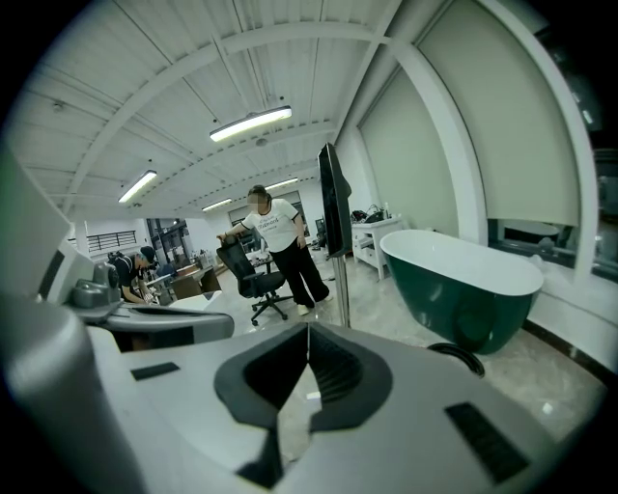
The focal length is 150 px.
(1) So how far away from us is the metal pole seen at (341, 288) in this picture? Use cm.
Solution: Close to 37.8 centimetres.
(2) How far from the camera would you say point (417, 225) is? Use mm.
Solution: I'd estimate 1676 millimetres.
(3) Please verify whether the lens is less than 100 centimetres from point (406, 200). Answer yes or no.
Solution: no
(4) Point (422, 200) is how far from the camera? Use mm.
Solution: 1472 millimetres from the camera.
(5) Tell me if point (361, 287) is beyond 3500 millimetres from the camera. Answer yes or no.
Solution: no
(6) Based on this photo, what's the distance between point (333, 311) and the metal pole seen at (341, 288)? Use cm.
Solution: It comes to 130.4 centimetres.
